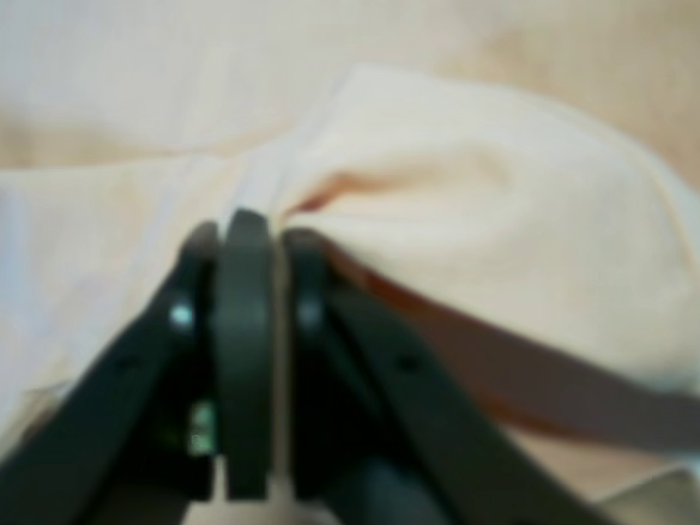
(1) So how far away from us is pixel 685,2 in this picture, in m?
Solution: Pixel 685,2 sits about 0.175m away.
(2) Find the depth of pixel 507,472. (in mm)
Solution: Approximately 67mm.
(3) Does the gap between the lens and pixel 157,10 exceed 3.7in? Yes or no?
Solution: yes
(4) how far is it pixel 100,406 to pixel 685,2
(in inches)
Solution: I get 6.7in.
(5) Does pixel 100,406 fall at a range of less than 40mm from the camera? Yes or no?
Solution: no
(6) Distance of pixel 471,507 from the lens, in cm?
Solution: I'd say 6.1cm.
